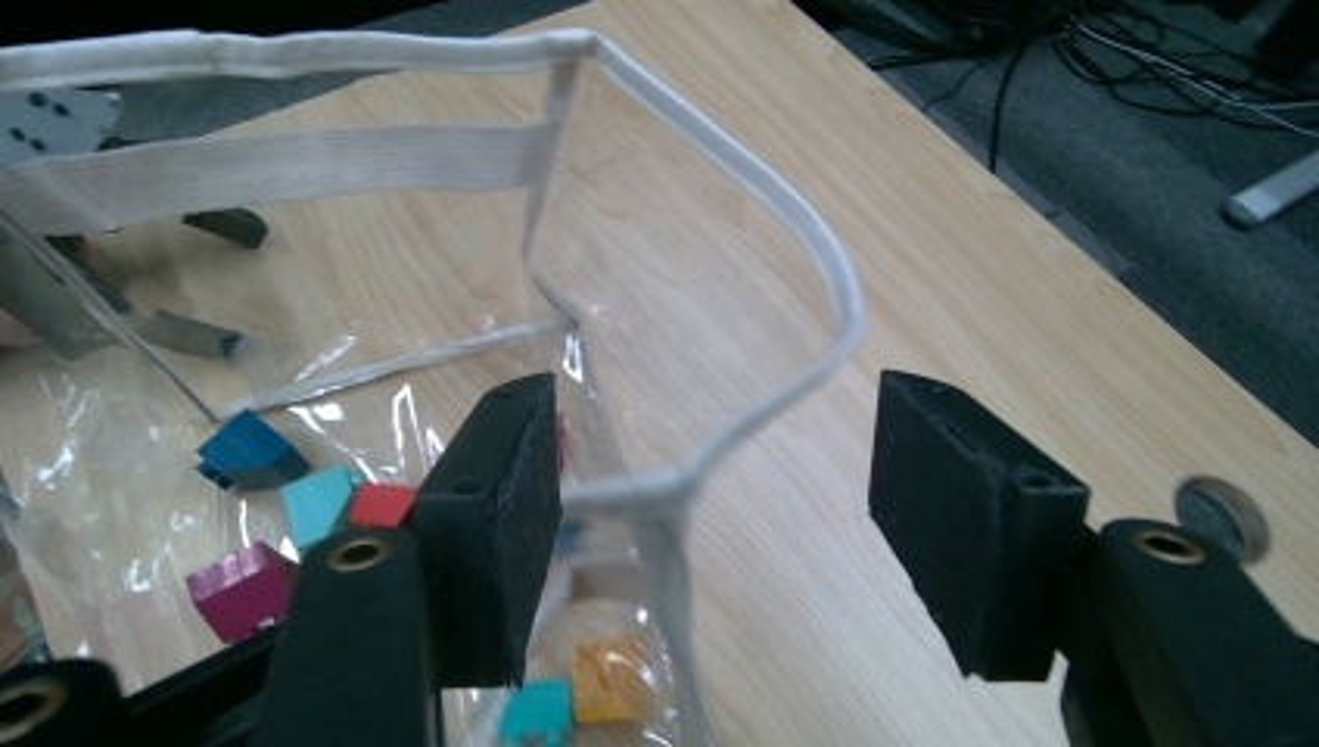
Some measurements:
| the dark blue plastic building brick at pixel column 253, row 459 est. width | 3 cm |
